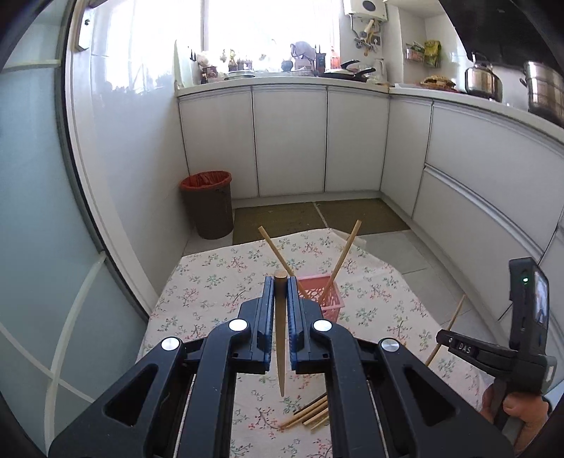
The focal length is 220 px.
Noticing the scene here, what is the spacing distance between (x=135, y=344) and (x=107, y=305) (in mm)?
127

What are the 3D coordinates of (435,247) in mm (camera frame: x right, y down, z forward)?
(771, 85, 896)

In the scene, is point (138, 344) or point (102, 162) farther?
point (138, 344)

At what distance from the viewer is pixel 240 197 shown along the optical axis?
129.4 cm

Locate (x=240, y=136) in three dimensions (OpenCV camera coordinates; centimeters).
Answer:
(-22.5, -50.7, 108.1)

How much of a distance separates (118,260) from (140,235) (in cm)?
31.9

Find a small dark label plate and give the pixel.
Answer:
(465, 349)

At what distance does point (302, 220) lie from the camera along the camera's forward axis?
1.216 meters

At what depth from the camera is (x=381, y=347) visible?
63 mm

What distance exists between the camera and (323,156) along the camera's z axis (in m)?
1.202

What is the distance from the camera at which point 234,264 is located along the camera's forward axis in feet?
1.800

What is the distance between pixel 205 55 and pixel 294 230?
1458mm

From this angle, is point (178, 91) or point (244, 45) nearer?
point (178, 91)

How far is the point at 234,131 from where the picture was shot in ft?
3.491

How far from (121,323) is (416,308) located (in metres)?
0.636

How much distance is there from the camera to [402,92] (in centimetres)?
85.6

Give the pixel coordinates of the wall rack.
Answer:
(423, 53)

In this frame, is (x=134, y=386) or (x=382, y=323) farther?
(x=382, y=323)

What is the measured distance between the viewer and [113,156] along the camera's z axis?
45.4 centimetres
